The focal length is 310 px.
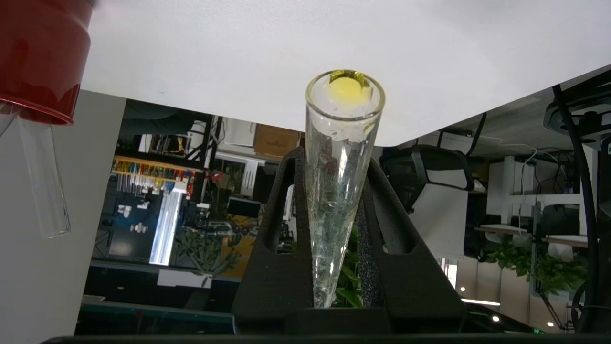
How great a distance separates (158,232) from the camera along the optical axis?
3.49 meters

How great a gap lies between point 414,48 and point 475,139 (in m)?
2.31

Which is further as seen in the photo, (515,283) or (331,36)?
(515,283)

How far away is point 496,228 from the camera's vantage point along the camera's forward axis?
3.05 meters

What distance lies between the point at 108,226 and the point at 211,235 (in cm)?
120.7

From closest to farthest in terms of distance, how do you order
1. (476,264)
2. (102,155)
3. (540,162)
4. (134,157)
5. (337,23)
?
(337,23)
(102,155)
(134,157)
(540,162)
(476,264)

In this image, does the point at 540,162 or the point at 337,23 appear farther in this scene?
the point at 540,162

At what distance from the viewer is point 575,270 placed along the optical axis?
2.38m

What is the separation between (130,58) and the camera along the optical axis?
316 millimetres

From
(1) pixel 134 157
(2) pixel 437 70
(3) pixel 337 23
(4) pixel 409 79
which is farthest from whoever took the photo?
(1) pixel 134 157

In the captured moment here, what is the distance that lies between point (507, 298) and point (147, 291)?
12.846ft

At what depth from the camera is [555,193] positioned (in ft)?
8.98

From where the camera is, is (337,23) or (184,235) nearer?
(337,23)

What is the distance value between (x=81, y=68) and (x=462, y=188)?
212.6cm

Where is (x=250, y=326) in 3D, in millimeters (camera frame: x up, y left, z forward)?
(-34, 11, 67)

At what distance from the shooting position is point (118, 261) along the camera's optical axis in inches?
139.52

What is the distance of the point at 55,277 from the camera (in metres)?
0.69

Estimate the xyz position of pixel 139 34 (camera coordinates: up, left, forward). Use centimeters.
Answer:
(11.7, 14.1, 26.4)

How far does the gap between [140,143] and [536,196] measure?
3.57 m

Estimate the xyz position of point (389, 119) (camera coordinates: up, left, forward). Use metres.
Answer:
(0.061, -0.106, 0.374)

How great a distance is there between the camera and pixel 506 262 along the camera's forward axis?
2.92 m

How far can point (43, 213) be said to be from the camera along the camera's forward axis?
22.8 cm

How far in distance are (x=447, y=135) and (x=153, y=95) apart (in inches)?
98.31
